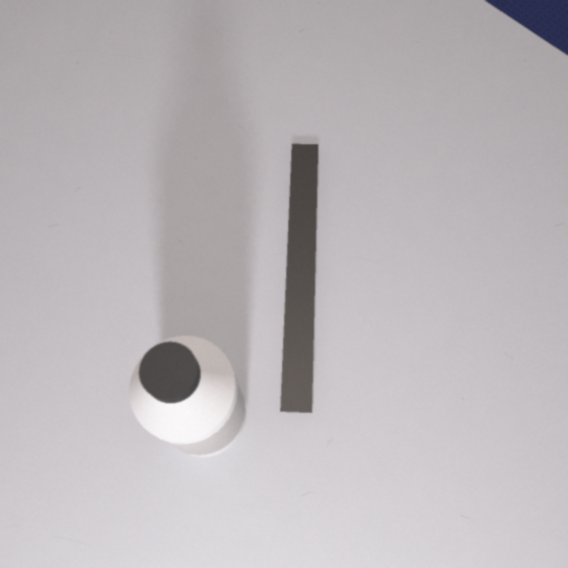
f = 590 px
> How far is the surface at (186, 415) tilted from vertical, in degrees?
33 degrees.
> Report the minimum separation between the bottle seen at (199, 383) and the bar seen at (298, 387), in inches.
1 in.
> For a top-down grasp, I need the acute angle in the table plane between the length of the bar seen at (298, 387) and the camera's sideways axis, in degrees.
88 degrees.
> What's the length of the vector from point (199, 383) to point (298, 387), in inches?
5 in.
